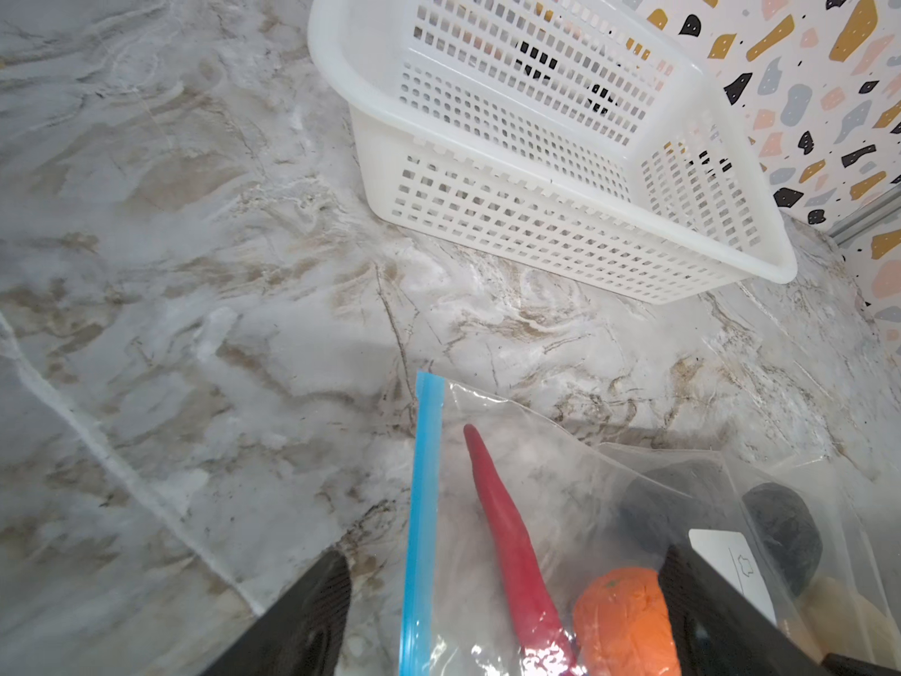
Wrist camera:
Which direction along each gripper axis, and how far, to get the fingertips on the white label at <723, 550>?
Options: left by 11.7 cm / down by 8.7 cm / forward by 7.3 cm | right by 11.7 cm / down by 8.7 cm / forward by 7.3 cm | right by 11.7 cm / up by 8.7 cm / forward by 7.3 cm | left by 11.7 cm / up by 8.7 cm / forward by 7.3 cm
right by 11.7 cm / down by 8.7 cm / forward by 7.3 cm
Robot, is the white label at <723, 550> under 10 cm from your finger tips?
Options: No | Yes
No
